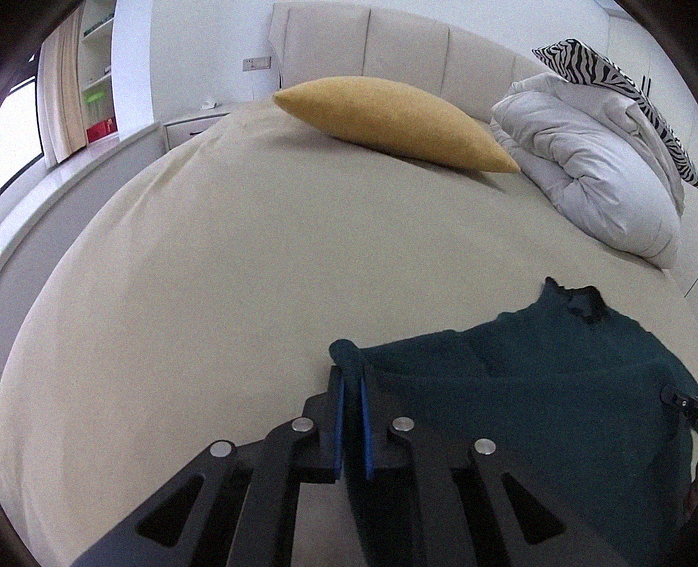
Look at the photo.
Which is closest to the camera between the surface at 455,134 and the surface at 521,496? The surface at 521,496
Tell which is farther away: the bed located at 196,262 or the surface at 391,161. The surface at 391,161
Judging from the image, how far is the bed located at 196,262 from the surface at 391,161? 322 millimetres
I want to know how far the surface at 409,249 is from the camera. 228 millimetres
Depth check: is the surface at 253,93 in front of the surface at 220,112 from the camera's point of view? Nope
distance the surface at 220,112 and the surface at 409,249 1501 millimetres
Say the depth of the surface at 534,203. 397 millimetres
